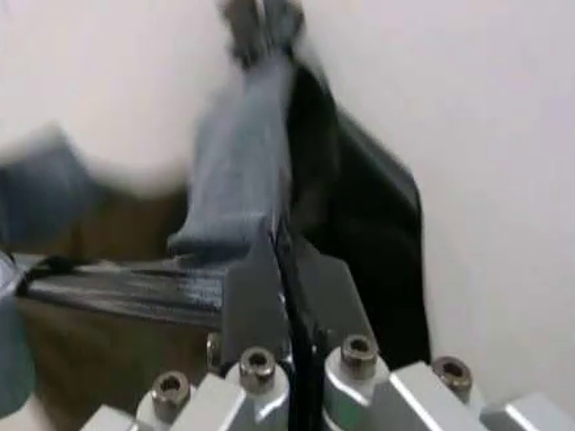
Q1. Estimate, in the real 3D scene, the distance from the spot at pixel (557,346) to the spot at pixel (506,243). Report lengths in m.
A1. 0.102

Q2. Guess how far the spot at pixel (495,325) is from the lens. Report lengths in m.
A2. 0.493

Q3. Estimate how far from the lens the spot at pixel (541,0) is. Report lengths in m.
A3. 0.447

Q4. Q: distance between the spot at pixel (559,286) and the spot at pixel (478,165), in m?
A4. 0.128

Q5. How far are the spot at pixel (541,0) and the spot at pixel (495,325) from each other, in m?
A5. 0.249

